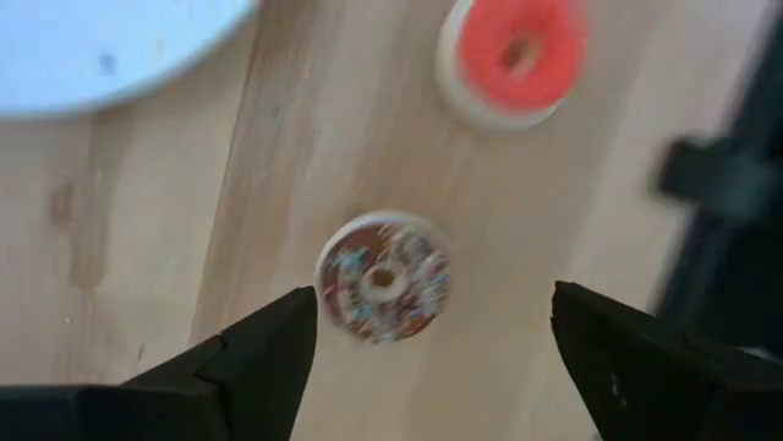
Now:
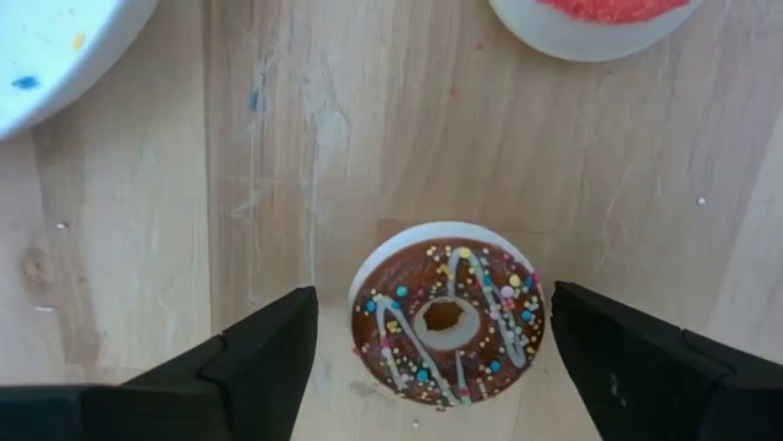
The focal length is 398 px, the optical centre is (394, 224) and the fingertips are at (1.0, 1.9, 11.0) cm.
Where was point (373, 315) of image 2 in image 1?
[336, 269]
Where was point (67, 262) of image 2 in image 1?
[95, 203]
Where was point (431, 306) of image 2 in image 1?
[375, 271]
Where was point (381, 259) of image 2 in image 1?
[347, 231]
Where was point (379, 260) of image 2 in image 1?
[346, 232]
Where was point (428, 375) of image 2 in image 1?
[370, 310]
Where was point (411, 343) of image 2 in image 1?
[359, 291]
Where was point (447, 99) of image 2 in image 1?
[408, 136]
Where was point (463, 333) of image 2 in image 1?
[393, 292]
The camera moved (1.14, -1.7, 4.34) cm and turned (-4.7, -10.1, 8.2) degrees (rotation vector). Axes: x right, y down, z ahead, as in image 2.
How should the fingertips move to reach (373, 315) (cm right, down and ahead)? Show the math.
Match in image 1: (336, 269)
Lens distortion: small
Corrected for the turn = (336, 269) rotated by (4.7, 10.1, -8.2) degrees = (411, 239)
Parallax in y = 239 − 315 = -76 px
Pixels from centre = 239 − 224 = 15 px
Depth = (focal length × move down − pixels from centre × move ahead) / parallax = (398 × (-1.7) − 15 × 4.34) / (-76) = (-676.6 − 65.1) / (-76) = -741.7 / (-76) = 9.8 cm
Right of the camera = (x − centre x) × depth / focal length = (373 − 394) × 9.8 / 398 = -0.5 cm
Down from the camera = (y − centre y) × depth / focal length = (315 − 224) × 9.8 / 398 = 2.2 cm
From the fingertips = (right, down, depth) − fingertips = (-0.5, 2.2, 9.8) − (1.0, 1.9, 11.0) = (-1.5, 0.3, -1.2) cm
Between the fingers? yes
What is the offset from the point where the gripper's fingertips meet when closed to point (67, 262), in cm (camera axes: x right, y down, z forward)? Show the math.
Match in image 1: (95, 203)
Lens distortion: small
Corrected for the turn = (95, 203) rotated by (4.7, 10.1, -8.2) degrees = (190, 208)
Parallax in x = 190 − 67 = 123 px
Pixels from centre = 190 − 394 = -204 px
Depth = (focal length × move right − pixels from centre × move ahead) / parallax = (398 × 1.14 − (-204) × 4.34) / 123 = (453.72 − (-885.36)) / 123 = 1339.08 / 123 = 10.9 cm
Right of the camera ≈ -9.1 cm
Down from the camera ≈ 1.1 cm
From the fingertips = (right, down, depth) − fingertips = (-9.1, 1.1, 10.9) − (1.0, 1.9, 11.0) = (-10.1, -0.8, -0.1) cm
Between the fingers? no
